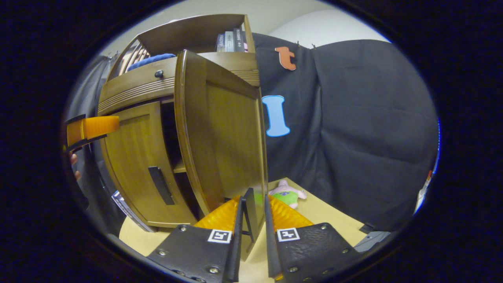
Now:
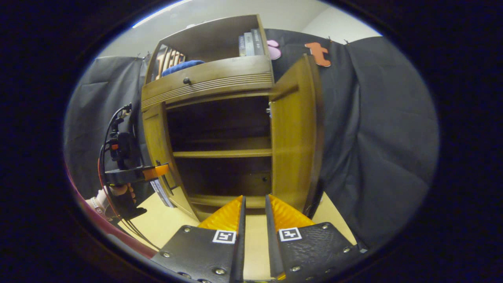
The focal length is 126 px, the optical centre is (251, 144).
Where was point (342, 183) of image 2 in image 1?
[313, 179]
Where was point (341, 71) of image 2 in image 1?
[305, 74]
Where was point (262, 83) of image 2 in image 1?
[248, 81]
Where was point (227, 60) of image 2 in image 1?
[208, 54]
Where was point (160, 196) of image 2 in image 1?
[135, 224]
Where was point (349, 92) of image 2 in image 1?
[312, 94]
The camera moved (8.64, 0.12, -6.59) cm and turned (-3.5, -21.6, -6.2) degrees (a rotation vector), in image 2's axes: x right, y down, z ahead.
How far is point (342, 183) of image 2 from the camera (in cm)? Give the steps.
Same point in image 1: (313, 179)
Lens distortion: too large to triangulate
Depth by eye ≈ 87.4 cm
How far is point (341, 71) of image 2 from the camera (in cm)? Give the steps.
Same point in image 1: (305, 74)
Lens distortion: too large to triangulate
Depth by eye ≈ 60.7 cm
